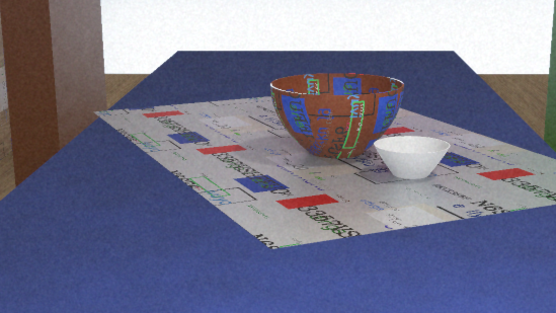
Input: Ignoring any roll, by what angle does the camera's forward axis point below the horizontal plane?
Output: 14°
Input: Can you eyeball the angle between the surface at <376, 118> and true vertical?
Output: 20°
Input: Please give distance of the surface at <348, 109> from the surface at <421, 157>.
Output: 11 centimetres
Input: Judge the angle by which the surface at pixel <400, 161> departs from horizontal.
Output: 58°
